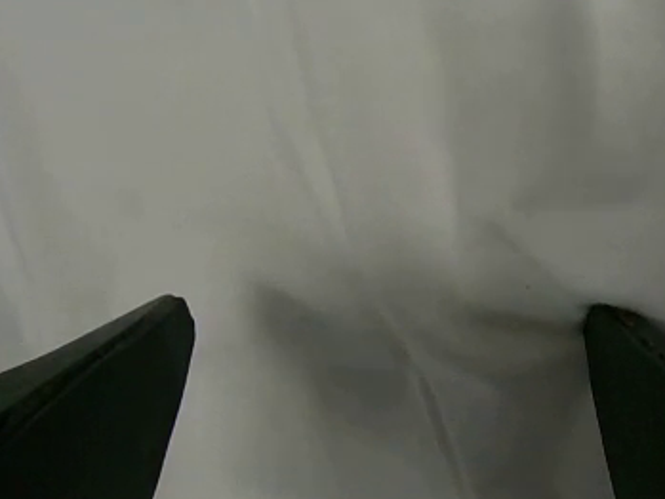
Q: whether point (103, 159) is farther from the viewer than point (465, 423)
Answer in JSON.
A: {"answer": true}
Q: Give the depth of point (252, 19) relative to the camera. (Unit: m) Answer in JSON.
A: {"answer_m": 0.161}
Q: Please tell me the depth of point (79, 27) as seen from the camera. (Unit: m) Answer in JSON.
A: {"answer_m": 0.185}
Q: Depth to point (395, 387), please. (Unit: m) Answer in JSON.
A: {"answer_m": 0.173}
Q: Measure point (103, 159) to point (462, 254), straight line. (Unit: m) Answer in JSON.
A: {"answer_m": 0.096}
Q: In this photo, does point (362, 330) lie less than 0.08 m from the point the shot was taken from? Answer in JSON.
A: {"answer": false}
